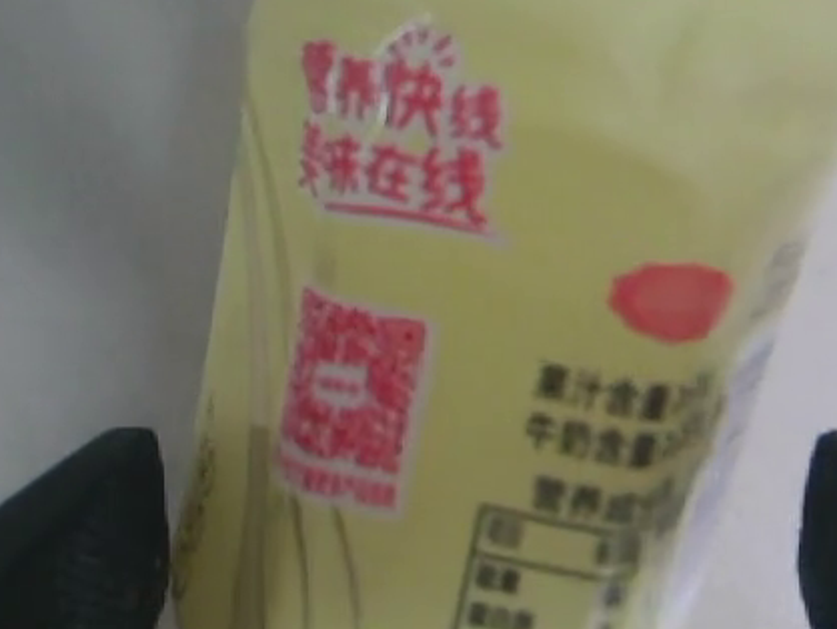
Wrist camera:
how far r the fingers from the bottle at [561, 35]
Close to 6.5cm.
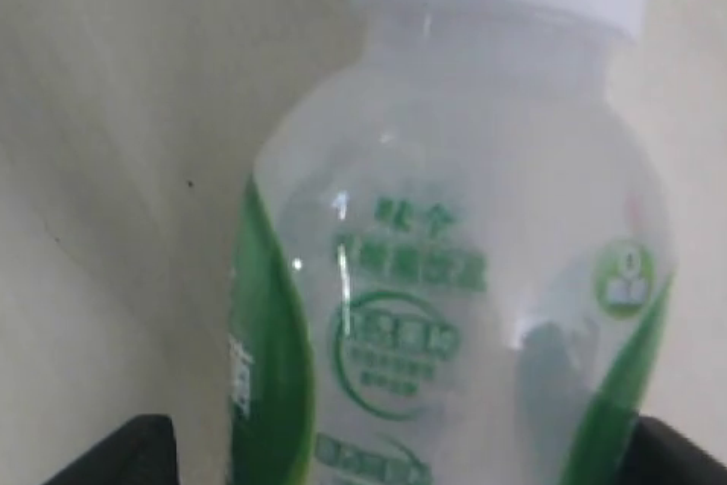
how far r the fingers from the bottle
Close to 2.8cm.
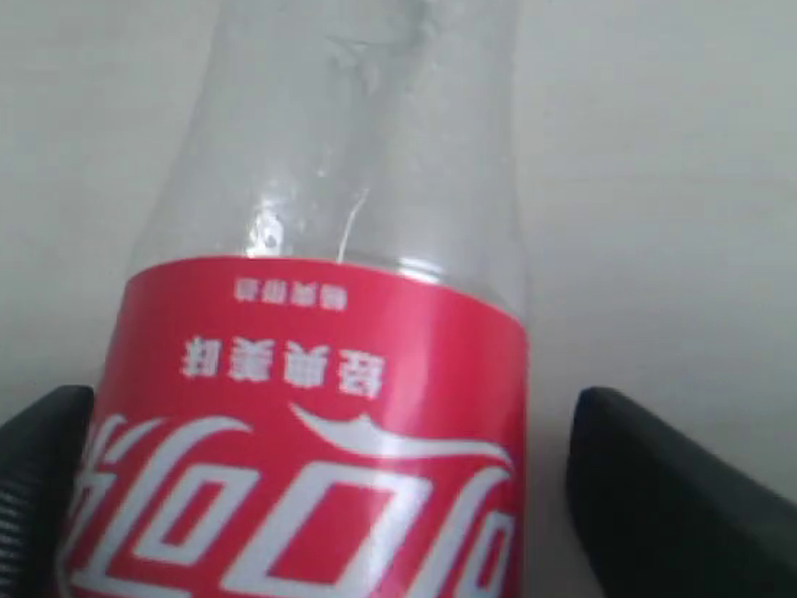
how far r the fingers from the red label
Close to 4.2cm.
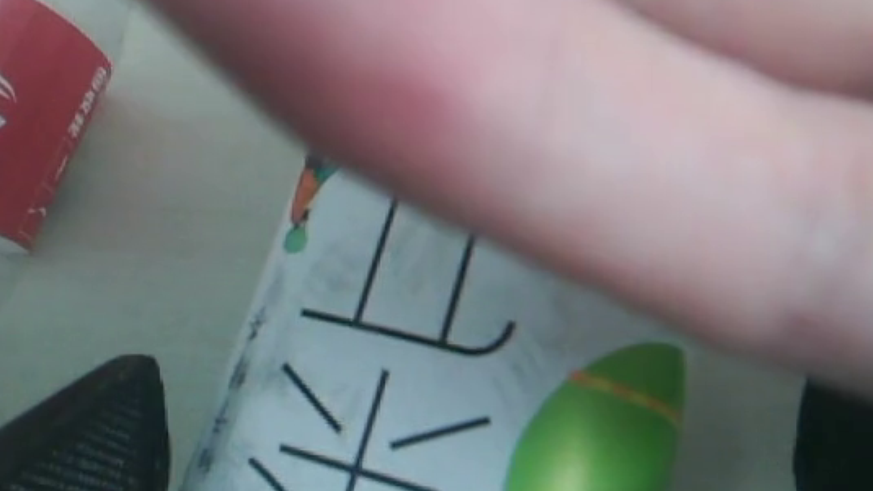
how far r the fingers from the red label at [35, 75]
Close to 11.8cm.
